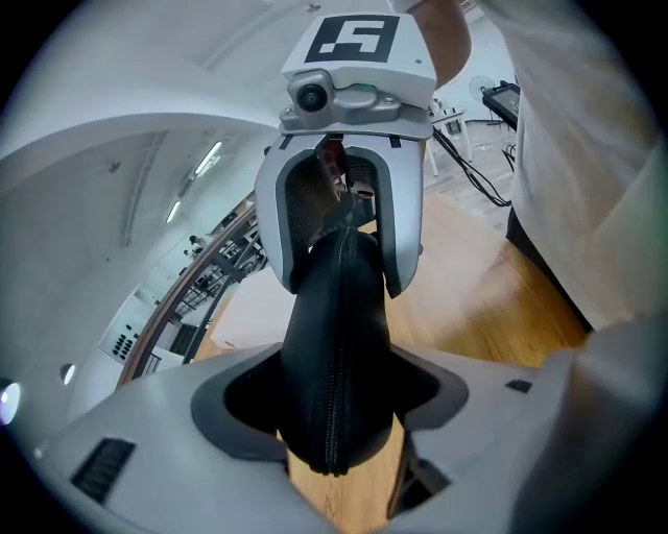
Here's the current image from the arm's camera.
### What distance separates the surface at (x=295, y=128) from the camera?
[1] 8.6 cm [2] 13.7 cm
1

### What distance separates the surface at (x=237, y=340) from the camera?
[1] 32.1 cm [2] 50.3 cm [3] 20.4 cm
1

### What distance separates the surface at (x=380, y=132) from the camera?
[1] 15.5 cm [2] 7.7 cm [3] 10.9 cm [4] 22.1 cm
2

### What distance separates the surface at (x=426, y=278) from the camera?
[1] 54.5 cm [2] 24.9 cm
2

### What distance separates the surface at (x=308, y=306) from the camera?
[1] 6.1 cm [2] 9.2 cm [3] 21.3 cm [4] 14.0 cm
2

### What distance separates the surface at (x=243, y=202) from the camera?
[1] 221.7 cm [2] 693.9 cm [3] 1227.6 cm [4] 392.3 cm
4

### So how far away from us is the surface at (x=245, y=308) in this picture?
[1] 11.0 cm [2] 20.1 cm [3] 36.9 cm [4] 6.0 cm
3

